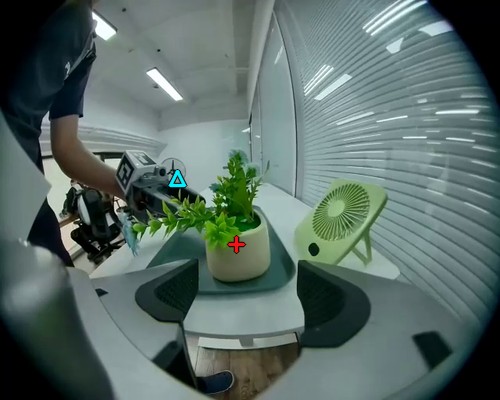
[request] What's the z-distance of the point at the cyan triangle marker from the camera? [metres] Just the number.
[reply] 3.184
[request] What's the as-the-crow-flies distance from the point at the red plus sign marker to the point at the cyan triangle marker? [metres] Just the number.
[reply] 3.784
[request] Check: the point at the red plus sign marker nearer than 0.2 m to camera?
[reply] Yes
